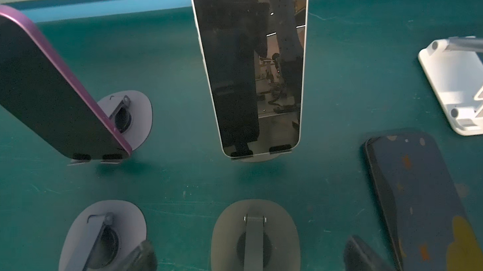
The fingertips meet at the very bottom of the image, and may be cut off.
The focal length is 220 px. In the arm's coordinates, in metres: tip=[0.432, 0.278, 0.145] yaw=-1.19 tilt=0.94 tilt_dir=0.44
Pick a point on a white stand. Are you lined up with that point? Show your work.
White stand: at (479, 97)
Going straight down, the gripper lands at: (254, 248)
Gap right in the image ≈ 0.219 m
Gap up in the image ≈ 0.117 m
Image right, in the arm's axes = (cos(yaw), sin(yaw)) = (cos(-1.19), sin(-1.19)) = (0.372, -0.928)
Image up, in the arm's axes = (-sin(yaw), cos(yaw)) = (0.928, 0.372)
Move = gap right * image right + gap up * image up = 0.219 * (0.372, -0.928) + 0.117 * (0.928, 0.372) = (0.190, -0.160) m
New position = tip + move = (0.432, 0.278) + (0.190, -0.160) = (0.622, 0.118) m
Distance to move = sqrt(0.190^2 + (-0.160)^2) = 0.248 m
Lined up (within 0.02 m)? 0.248 >= 0.02, so no
